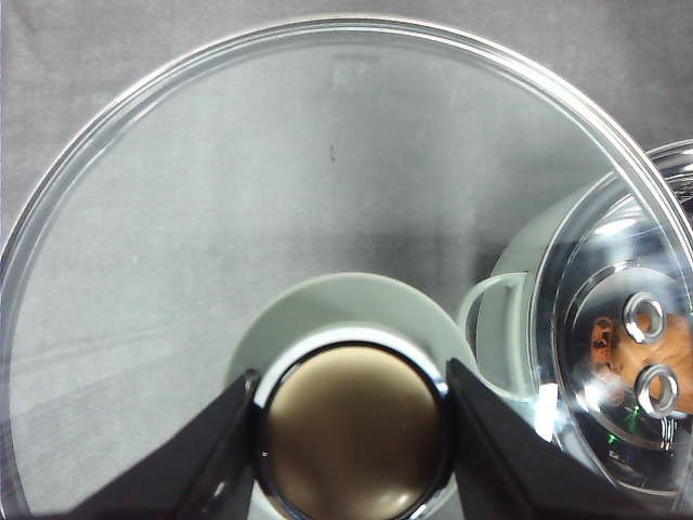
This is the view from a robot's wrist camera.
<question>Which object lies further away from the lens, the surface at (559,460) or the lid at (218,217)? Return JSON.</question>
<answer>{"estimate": "lid at (218,217)"}</answer>
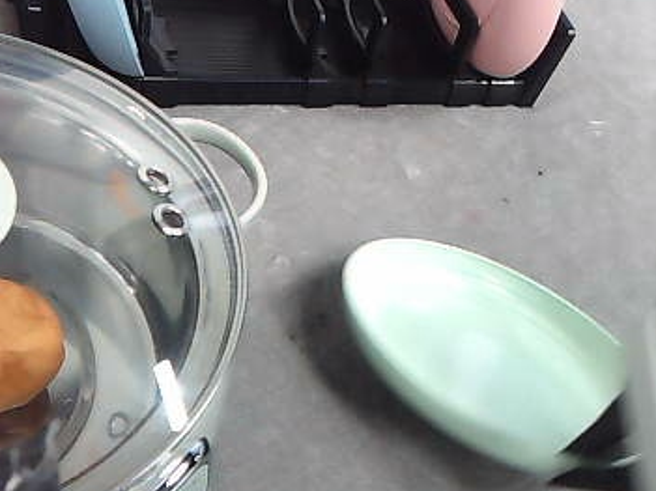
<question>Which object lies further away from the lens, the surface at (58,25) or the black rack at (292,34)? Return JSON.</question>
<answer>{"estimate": "black rack at (292,34)"}</answer>
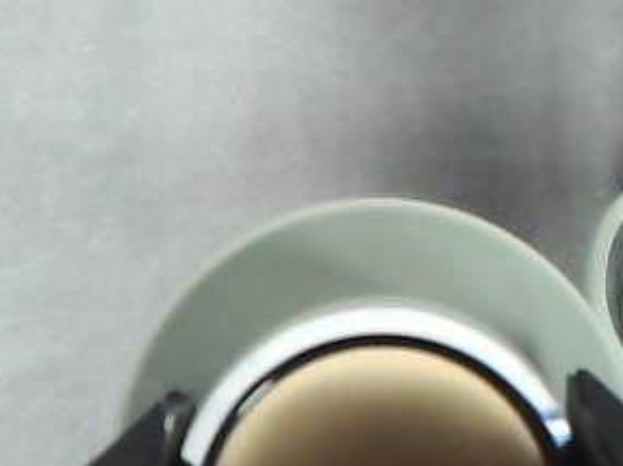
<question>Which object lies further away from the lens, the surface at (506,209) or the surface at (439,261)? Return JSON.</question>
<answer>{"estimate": "surface at (506,209)"}</answer>
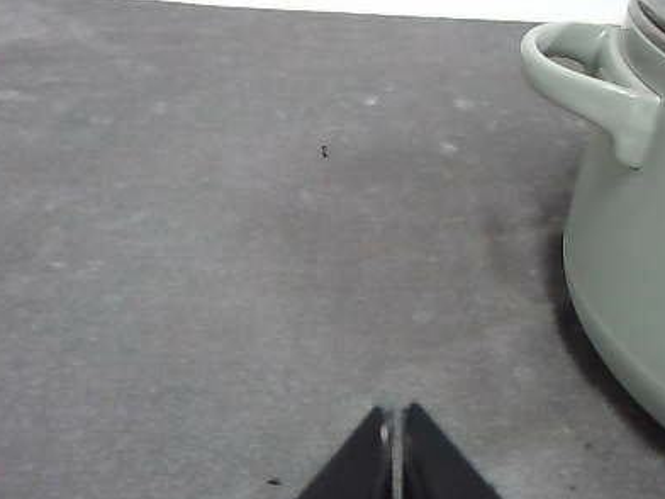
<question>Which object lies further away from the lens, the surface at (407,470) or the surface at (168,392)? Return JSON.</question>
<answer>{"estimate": "surface at (168,392)"}</answer>
